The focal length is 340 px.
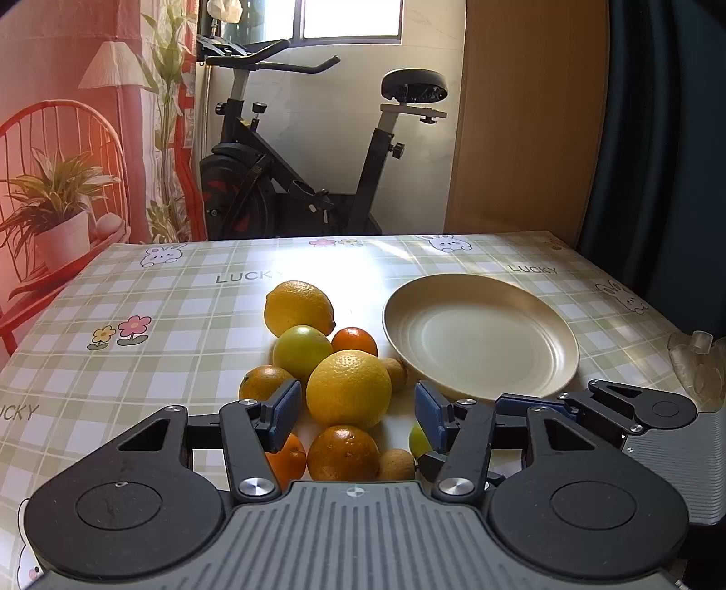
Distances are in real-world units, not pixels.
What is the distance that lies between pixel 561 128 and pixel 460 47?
699mm

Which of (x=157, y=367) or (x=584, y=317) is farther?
(x=584, y=317)

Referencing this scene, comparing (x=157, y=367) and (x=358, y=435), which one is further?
(x=157, y=367)

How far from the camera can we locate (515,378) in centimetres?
26.3

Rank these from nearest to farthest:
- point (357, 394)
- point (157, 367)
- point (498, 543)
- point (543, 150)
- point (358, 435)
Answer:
point (498, 543)
point (358, 435)
point (357, 394)
point (157, 367)
point (543, 150)

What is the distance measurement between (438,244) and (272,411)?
452 mm

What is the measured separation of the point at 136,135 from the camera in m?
0.60

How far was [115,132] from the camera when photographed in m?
0.52

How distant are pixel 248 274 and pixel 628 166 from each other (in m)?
0.69

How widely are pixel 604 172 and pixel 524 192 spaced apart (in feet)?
0.60

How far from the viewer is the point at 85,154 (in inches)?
17.93

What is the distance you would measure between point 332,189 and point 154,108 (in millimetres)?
823

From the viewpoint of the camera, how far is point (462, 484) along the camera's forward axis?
0.06 meters

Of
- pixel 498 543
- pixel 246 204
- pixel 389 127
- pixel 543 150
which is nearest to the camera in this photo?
pixel 498 543

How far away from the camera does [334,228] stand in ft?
3.64

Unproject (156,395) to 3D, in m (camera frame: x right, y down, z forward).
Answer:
(-0.160, 0.071, 0.233)

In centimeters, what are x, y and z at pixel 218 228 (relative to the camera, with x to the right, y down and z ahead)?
(-52.8, -30.2, 121.9)

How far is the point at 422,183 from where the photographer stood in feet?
4.40

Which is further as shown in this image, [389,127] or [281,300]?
[389,127]

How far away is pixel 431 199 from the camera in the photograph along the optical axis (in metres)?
1.38

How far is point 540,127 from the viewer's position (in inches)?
20.44

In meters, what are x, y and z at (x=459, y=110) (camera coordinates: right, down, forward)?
(0.204, -0.385, 0.562)

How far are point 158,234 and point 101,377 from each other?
70.7 centimetres
